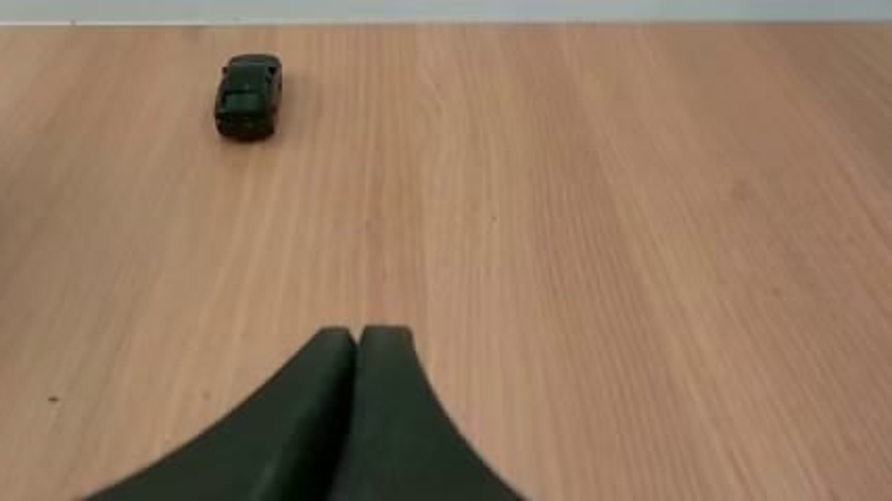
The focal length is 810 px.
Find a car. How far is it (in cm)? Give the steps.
Location: (245, 94)
Endpoints: (215, 93), (277, 99)
Apparent size = sqrt((277 - 215)**2 + (99 - 93)**2) = 62 px
Physical size ~ 2.9 cm
Distance = focal length * physical size / apparent size = 810 * 2.9 / 62 = 37.9 cm
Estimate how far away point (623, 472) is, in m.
0.244
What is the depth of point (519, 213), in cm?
34.5
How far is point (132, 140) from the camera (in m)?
0.382
